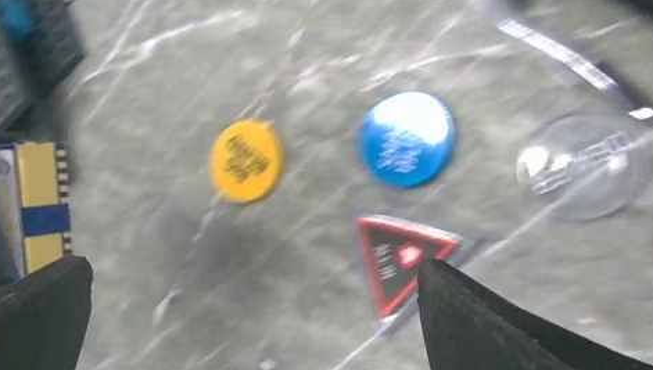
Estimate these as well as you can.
Seen from the camera, the spot at pixel 488,344 lies at a depth of 10.0 centimetres.
From the viewpoint of this photo, the held deck seen at 33,209 is 24.5 centimetres away.
The vector from the spot at pixel 63,45 to the spot at pixel 438,33 has a length of 29.6 centimetres.
The yellow button seen at 247,160 is at a depth of 36.6 centimetres.
From the viewpoint of this photo, the spot at pixel 289,153 is 35.9 centimetres away.
The depth of the spot at pixel 350,345 is 32.7 centimetres.
The extra depth of the spot at pixel 63,45 over the spot at pixel 438,33 is 12.9 centimetres.
The z-distance from the camera to the spot at pixel 300,227 is 35.0 centimetres.
